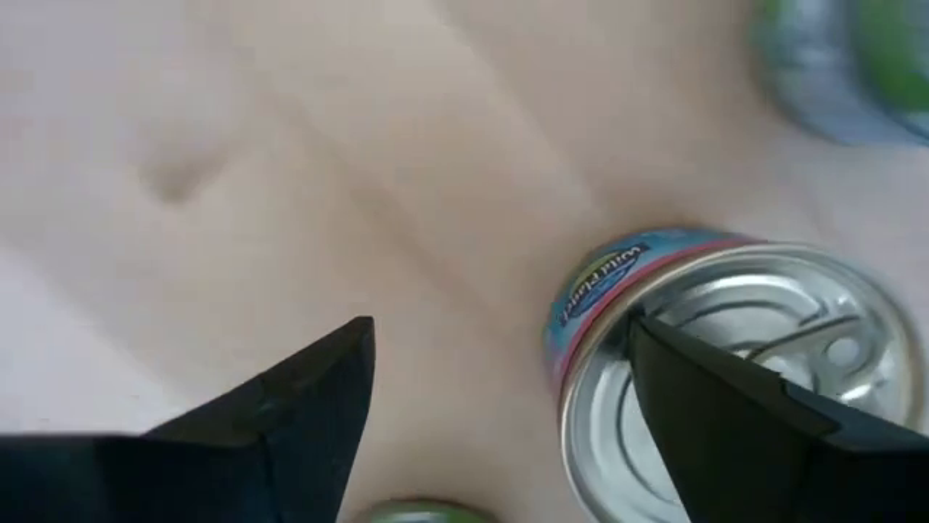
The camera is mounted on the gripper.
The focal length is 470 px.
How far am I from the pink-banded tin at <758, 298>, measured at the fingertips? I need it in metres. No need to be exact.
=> 0.06
